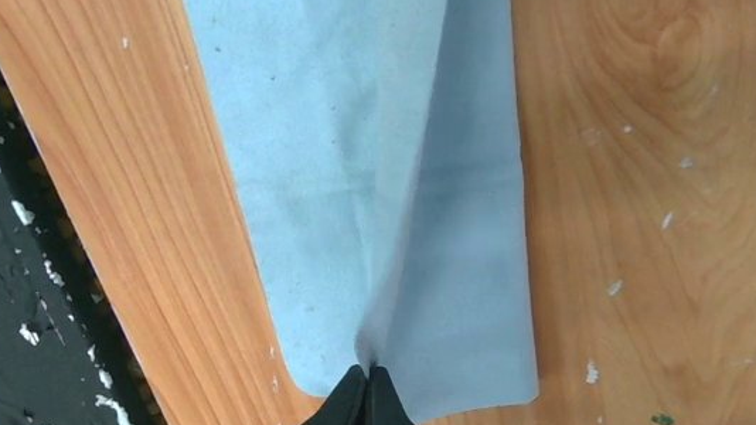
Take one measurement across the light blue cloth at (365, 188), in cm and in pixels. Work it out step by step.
Actual size ~ 7.4 cm
Edges: (240, 197), (521, 178)
Size in the image = sqrt((521 - 240)**2 + (197 - 178)**2) = 282 px
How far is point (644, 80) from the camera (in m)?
0.136
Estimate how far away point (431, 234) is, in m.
0.152
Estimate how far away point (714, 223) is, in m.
0.147
